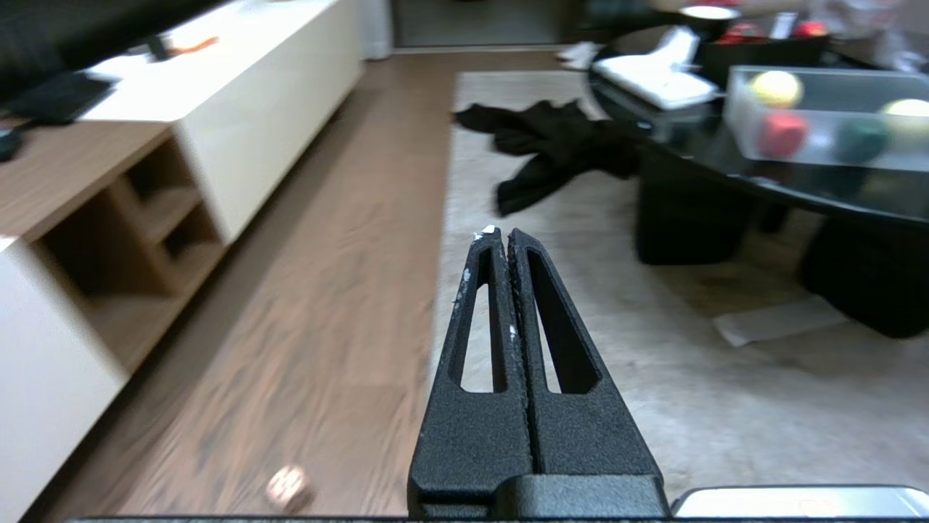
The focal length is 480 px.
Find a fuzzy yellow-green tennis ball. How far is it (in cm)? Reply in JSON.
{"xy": [775, 86], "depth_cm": 64.7}
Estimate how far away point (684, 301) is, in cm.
102.4
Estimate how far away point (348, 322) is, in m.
1.024
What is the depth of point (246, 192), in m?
1.113
